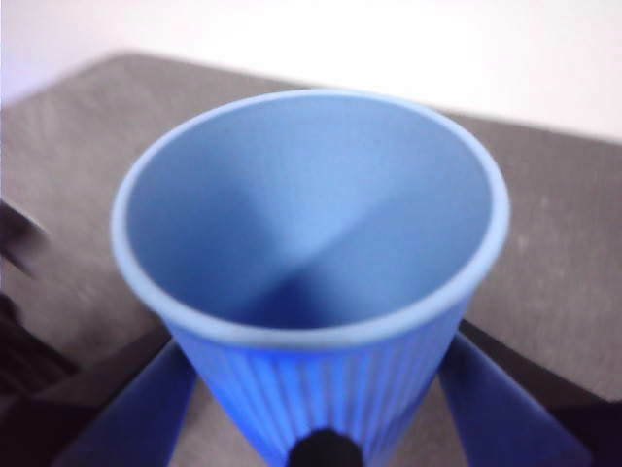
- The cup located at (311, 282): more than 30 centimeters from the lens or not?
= no
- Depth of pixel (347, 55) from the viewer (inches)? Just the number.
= 28.3
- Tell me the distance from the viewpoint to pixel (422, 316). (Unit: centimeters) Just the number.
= 6.1
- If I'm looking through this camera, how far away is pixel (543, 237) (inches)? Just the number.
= 19.3
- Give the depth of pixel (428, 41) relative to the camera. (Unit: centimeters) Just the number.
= 65.0
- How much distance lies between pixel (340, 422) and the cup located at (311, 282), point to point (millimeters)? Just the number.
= 66
